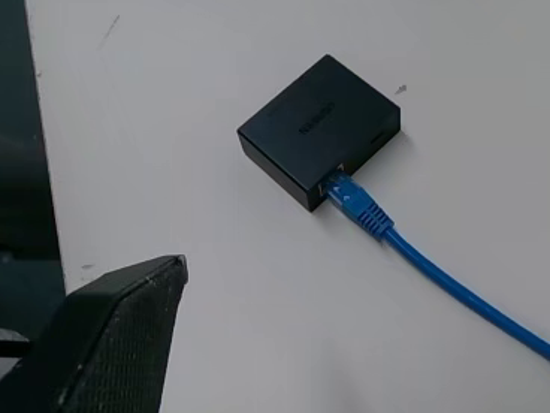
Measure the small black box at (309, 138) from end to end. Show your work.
Actual size ≈ 5.5 cm
Edge pixels: (270, 174), (366, 86)
Apparent size = √((366 − 270)² + (174 − 86)²) = 130 px
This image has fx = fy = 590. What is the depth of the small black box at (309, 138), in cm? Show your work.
Distance = focal length × actual size ÷ apparent size = 590 × 5.5 ÷ 130 = 25.0 cm
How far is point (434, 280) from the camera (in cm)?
22.3
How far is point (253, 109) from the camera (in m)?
0.269
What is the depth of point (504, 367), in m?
0.207
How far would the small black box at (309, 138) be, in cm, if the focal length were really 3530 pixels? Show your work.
Distance = focal length × actual size ÷ apparent size = 3530 × 5.5 ÷ 130 = 149.3 cm
